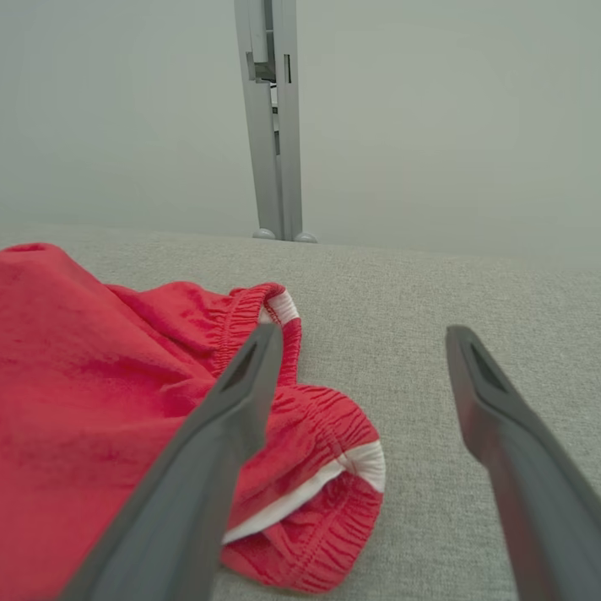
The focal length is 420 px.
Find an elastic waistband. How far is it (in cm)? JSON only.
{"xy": [332, 473], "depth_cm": 15.3}
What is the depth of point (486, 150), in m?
0.597
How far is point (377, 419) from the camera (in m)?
0.217
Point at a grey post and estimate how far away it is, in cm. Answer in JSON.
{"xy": [264, 120], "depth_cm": 60.7}
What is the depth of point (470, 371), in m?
0.090
